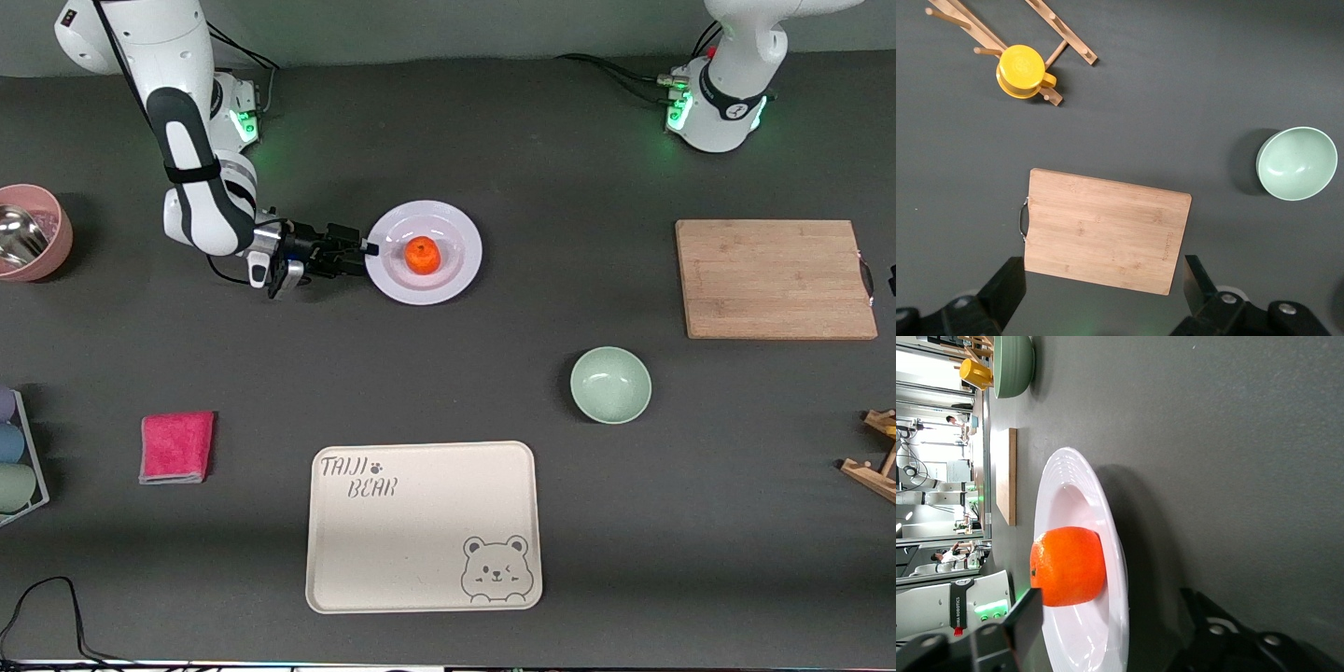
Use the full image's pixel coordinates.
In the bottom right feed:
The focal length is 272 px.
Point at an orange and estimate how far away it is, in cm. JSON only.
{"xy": [1068, 565], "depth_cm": 20.8}
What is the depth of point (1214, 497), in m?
0.14
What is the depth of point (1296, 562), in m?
0.10
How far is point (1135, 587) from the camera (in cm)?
20.2
